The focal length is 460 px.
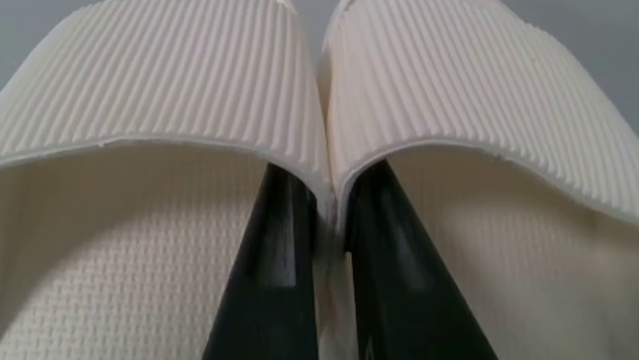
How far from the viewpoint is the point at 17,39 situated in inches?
35.91

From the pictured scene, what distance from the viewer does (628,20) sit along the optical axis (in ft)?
0.77

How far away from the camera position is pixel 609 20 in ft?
0.79

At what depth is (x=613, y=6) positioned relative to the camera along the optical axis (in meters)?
0.23

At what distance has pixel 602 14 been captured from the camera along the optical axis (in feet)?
0.79

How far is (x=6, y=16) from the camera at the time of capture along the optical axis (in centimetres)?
94.1

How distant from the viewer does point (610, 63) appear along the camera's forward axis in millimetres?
257

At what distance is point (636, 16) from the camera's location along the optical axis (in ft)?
0.76

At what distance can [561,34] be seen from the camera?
10.41 inches
